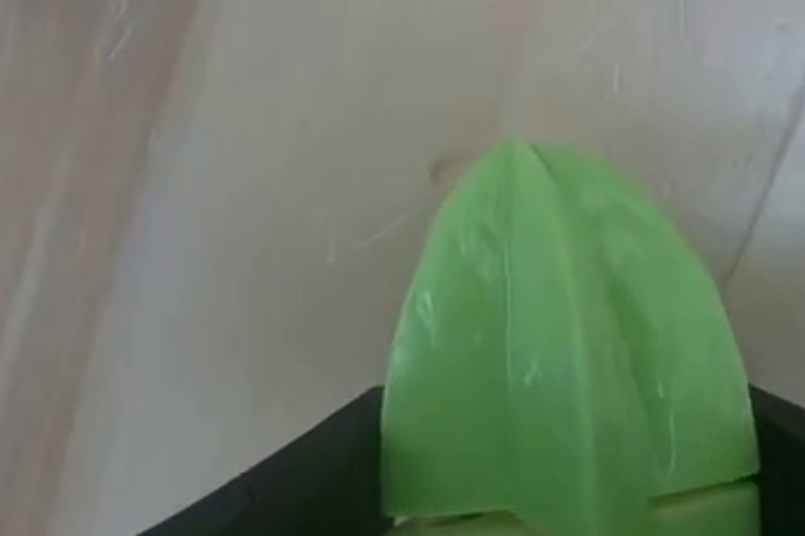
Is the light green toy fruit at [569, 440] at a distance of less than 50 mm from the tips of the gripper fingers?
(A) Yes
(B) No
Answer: (A) Yes
